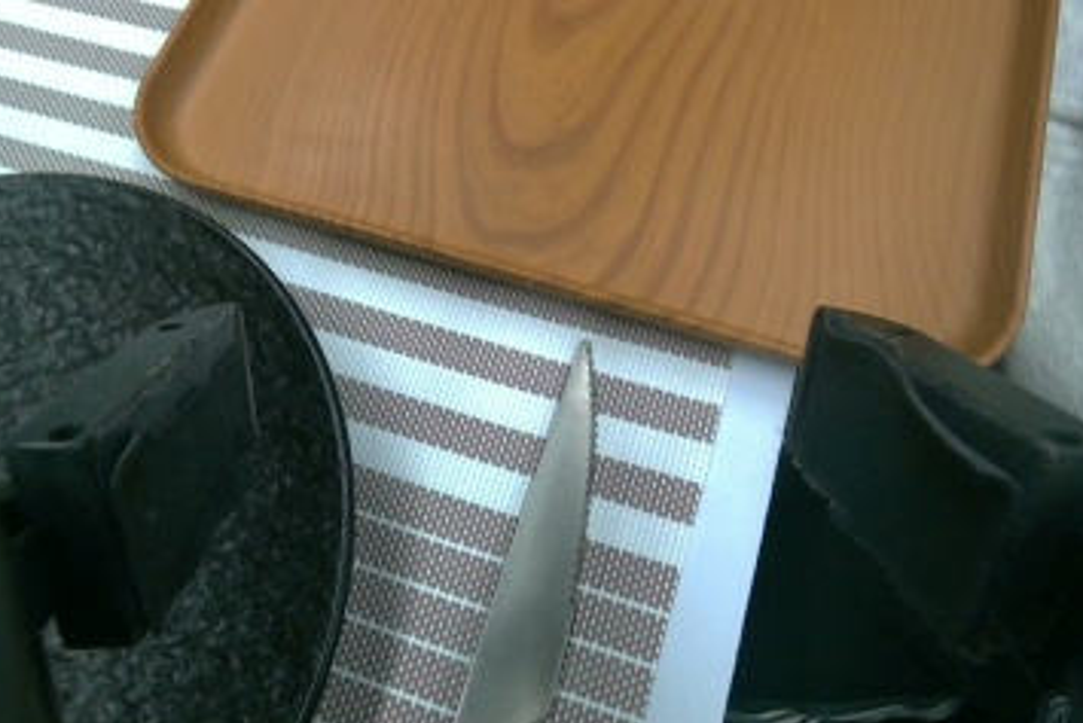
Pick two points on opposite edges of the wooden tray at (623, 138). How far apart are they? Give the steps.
Real span ≈ 24.5 cm
Edges: (184, 181), (1038, 181)
Apparent span = 1038 - 184 = 854 px
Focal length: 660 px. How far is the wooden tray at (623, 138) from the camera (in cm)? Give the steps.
Distance from the camera = focal length · real span / apparent span = 660 · 24.5 / 854 = 18.9 cm
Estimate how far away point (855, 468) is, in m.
0.084
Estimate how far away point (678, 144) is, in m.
0.203
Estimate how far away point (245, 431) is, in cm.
9.6
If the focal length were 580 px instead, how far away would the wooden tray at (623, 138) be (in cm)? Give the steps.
Distance from the camera = focal length · real span / apparent span = 580 · 24.5 / 854 = 16.6 cm
